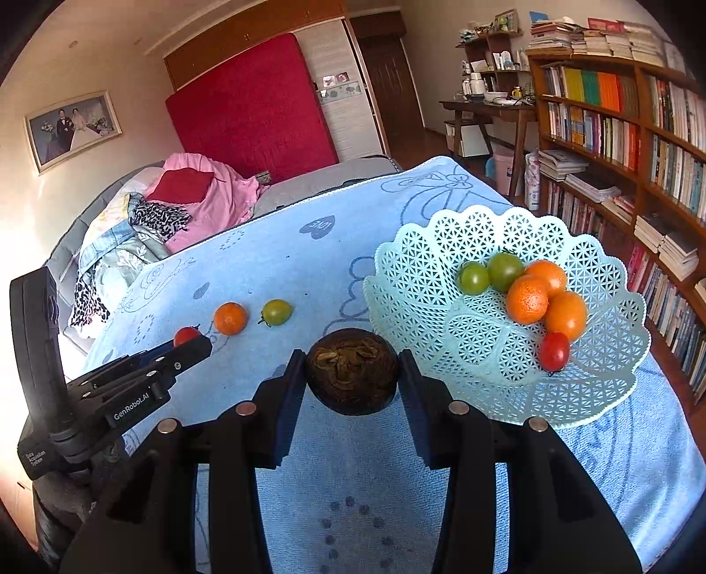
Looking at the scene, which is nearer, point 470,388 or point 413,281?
point 470,388

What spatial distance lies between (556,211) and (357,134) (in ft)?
7.987

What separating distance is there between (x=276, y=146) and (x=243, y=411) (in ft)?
10.391

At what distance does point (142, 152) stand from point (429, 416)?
10.447 feet

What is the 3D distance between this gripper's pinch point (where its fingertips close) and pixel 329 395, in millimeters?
27

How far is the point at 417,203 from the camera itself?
0.378 meters

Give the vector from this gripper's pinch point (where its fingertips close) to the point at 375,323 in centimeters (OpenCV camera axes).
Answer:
(1.4, -1.7, 2.6)

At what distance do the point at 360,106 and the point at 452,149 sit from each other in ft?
4.003

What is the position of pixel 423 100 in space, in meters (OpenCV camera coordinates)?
(1.338, -3.424, 3.901)

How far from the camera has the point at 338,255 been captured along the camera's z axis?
0.344 m

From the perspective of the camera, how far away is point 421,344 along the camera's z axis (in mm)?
184

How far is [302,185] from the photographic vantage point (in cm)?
188.8

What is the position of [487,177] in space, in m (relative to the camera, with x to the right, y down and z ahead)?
(1.269, -1.037, 2.121)

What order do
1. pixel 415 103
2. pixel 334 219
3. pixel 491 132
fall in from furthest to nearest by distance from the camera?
pixel 415 103 > pixel 491 132 > pixel 334 219

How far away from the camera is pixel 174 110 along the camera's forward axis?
230.0 cm

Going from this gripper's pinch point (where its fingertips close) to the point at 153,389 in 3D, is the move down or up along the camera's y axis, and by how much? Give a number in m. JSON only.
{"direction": "down", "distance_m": 0.018}

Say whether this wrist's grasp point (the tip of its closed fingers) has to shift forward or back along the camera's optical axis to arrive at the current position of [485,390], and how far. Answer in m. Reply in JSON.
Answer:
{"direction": "forward", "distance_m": 0.023}

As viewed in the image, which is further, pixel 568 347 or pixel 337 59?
pixel 337 59

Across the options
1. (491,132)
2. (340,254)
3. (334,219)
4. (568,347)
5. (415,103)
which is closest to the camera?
(568,347)

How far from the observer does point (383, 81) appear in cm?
400.5

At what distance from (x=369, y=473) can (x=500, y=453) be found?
11.5cm

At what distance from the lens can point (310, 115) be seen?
2.488 m

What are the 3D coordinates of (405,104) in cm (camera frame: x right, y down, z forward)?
(107.3, -356.8, 428.8)

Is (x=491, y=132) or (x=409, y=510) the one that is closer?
(x=409, y=510)

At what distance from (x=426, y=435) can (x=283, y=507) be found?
0.474ft

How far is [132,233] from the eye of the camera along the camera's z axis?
95.4 centimetres

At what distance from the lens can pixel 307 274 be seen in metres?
0.335
